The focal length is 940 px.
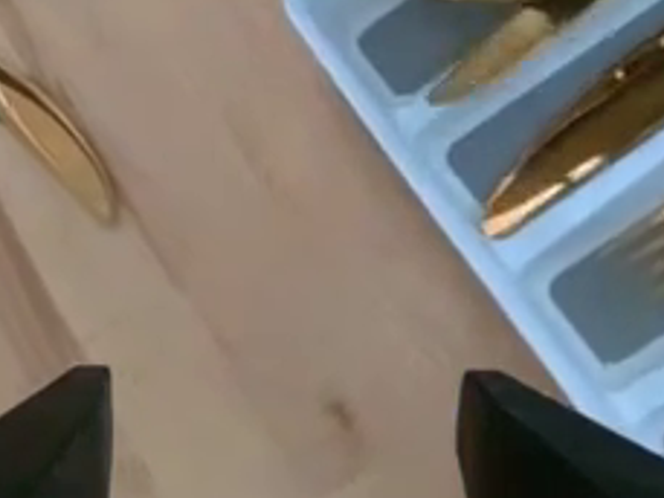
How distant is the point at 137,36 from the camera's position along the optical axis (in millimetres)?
380

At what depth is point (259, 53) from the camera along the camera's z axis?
370mm

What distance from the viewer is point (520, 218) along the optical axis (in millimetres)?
329

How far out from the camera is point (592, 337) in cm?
32.3

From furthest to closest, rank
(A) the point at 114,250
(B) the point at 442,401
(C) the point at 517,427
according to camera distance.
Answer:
(A) the point at 114,250
(B) the point at 442,401
(C) the point at 517,427

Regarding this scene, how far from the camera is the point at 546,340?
0.953 ft

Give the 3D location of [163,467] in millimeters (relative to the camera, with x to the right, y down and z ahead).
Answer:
(-63, 80, 341)

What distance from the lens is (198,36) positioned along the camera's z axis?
14.79 inches

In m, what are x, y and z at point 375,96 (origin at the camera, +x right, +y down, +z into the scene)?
(0.014, -0.055, 0.347)

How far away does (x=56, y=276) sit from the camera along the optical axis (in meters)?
0.364

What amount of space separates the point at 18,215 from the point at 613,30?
9.29 inches

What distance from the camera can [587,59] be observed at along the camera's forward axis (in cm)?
34.3

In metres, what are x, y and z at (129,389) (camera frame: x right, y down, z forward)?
(-0.078, 0.053, 0.350)

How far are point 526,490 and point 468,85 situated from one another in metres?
0.256

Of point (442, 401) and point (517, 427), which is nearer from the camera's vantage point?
point (517, 427)

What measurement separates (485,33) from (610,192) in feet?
0.249

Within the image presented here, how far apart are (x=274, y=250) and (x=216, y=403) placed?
61mm

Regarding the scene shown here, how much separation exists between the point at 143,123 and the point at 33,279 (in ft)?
0.253

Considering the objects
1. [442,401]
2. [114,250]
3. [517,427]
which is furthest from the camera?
[114,250]

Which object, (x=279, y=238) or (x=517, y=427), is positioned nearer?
(x=517, y=427)

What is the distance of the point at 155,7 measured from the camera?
0.382 m

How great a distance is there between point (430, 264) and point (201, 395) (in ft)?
0.314
